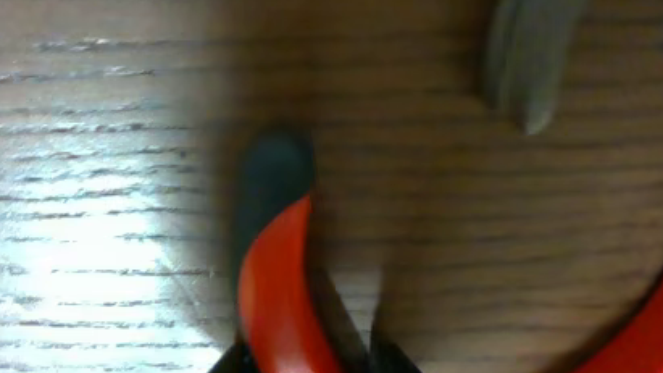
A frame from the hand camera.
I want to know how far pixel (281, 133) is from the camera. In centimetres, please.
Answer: about 7.9 centimetres
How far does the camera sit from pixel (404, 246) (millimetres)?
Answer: about 88 millimetres
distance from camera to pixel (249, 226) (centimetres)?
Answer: about 8.0 centimetres
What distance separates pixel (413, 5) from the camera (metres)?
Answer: about 0.074 metres
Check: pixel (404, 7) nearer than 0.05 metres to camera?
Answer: nope
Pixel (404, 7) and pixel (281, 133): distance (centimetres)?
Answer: about 2.5 centimetres
